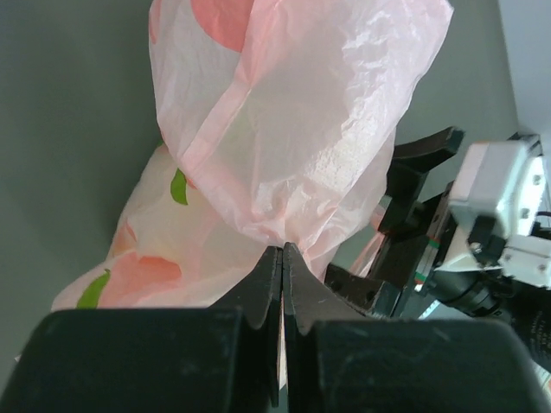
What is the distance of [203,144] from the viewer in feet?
0.503

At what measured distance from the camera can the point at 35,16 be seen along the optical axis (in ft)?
0.862

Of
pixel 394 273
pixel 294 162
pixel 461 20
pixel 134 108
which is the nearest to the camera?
pixel 294 162

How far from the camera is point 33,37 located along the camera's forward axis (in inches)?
10.37

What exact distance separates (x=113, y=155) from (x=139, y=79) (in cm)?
7.5

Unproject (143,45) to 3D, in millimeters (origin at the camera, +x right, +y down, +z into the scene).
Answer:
(-121, -148, 301)

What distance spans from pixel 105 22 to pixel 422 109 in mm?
419

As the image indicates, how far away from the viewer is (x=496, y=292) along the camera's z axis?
0.223m

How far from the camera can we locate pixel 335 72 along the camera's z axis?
150 mm

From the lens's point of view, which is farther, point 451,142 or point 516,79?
point 516,79

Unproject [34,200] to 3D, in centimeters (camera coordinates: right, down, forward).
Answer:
(-20.2, -0.5, 27.6)

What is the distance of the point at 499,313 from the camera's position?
22.3 centimetres

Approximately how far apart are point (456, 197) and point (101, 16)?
0.314 meters

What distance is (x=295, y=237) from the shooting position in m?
0.149

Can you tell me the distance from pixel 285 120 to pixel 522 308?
0.196 metres

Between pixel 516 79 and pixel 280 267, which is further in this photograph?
pixel 516 79

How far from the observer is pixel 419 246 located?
211 millimetres

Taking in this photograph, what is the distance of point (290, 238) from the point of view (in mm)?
148

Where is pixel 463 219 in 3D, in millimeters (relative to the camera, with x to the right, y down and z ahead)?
(101, 7, 173)

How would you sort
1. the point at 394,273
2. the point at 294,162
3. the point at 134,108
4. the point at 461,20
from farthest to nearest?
the point at 461,20, the point at 134,108, the point at 394,273, the point at 294,162

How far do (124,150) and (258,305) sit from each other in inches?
10.72

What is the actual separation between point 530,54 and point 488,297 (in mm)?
599
